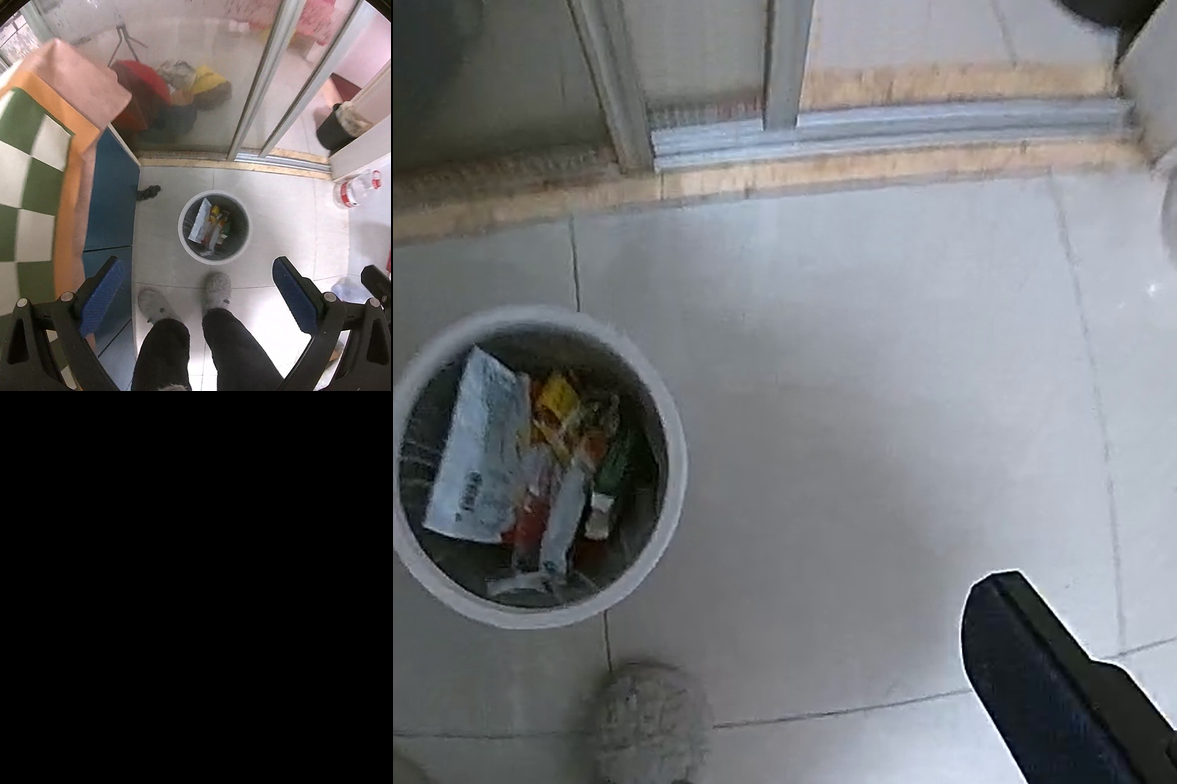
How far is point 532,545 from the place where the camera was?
0.663m

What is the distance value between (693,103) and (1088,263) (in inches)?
20.33

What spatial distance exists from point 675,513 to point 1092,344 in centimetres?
58.2

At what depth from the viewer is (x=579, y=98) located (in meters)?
0.759

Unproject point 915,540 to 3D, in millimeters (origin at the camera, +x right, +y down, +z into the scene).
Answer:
(147, 163, 865)

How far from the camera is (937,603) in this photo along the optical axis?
85.7 cm

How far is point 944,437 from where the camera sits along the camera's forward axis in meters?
0.884

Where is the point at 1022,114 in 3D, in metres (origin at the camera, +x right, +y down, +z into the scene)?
(0.317, -0.346, 0.949)

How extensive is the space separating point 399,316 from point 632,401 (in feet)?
1.237

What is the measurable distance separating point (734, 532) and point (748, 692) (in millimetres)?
179

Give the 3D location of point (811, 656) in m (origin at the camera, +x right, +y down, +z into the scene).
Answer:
(0.035, 0.287, 0.837)

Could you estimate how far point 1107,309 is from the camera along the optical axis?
3.030 ft

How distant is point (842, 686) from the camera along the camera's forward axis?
0.835 metres

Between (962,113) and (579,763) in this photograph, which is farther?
(962,113)

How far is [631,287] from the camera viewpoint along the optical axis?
883 millimetres

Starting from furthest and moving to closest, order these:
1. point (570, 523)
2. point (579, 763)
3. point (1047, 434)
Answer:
point (1047, 434)
point (579, 763)
point (570, 523)

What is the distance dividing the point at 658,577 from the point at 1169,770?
0.801 meters

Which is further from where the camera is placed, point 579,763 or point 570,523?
point 579,763

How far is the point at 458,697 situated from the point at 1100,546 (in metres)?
0.756

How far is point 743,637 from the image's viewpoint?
32.85 inches

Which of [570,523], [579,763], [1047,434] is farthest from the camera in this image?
[1047,434]

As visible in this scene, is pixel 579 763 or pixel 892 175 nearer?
pixel 579 763

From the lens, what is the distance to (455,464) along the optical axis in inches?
23.13
